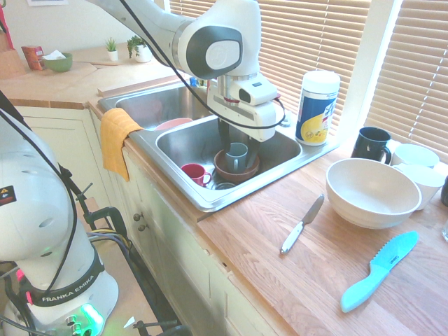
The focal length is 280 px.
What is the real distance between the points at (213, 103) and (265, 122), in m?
0.173
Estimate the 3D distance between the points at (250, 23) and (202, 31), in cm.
10.0
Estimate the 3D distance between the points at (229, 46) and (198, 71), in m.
0.065
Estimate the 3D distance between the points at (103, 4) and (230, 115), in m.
0.312
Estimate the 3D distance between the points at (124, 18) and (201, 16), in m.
0.128
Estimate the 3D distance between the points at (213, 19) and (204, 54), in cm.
6.1
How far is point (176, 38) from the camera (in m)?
0.463
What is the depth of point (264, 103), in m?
0.538
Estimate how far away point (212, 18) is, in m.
0.449
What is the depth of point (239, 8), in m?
0.462
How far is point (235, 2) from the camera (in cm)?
45.8
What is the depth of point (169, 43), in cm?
48.0
